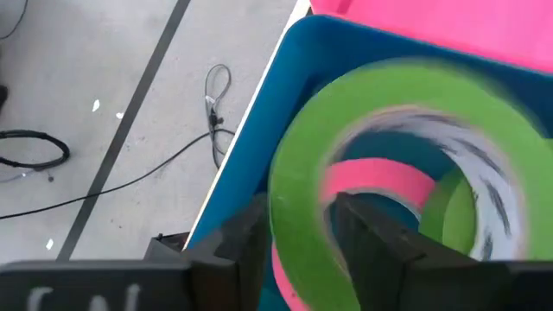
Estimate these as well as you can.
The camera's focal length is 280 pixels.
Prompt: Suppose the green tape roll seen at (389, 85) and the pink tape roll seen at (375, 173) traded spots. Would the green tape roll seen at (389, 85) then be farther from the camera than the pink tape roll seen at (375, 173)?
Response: yes

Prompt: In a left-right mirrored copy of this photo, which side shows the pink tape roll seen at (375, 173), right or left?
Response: left

